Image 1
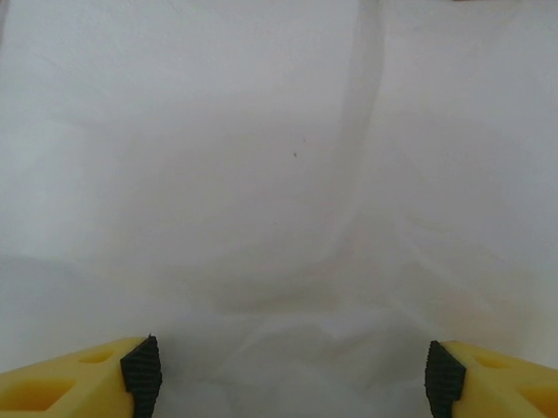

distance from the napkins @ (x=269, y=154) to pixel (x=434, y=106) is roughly 0.048 m
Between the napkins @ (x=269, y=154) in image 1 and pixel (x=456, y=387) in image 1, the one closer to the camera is pixel (x=456, y=387) in image 1.
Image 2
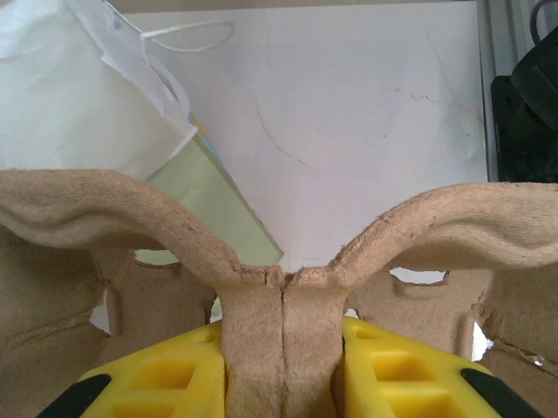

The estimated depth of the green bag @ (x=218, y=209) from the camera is 0.260 m.
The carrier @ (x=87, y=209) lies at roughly 0.071 m from the camera.
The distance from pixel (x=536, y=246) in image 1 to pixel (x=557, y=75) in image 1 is 0.051 m.
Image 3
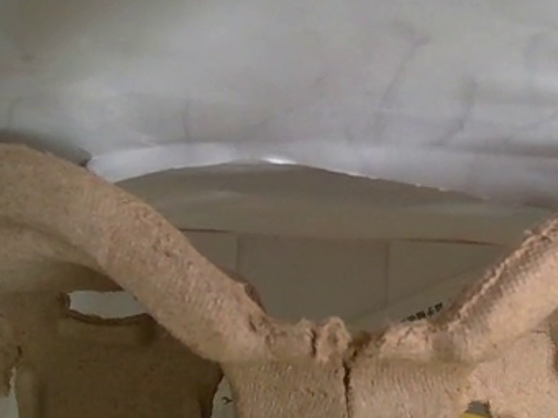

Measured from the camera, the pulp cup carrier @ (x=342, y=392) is 0.066 m away.
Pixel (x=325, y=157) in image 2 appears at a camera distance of 0.465 m.
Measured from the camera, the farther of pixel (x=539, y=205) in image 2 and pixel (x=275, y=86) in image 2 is pixel (x=275, y=86) in image 2.
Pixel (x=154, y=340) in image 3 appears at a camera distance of 0.105 m.
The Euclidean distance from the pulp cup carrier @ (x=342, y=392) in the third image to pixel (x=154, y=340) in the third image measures 0.047 m.
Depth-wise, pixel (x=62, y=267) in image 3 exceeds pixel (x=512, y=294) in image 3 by 0.028 m.
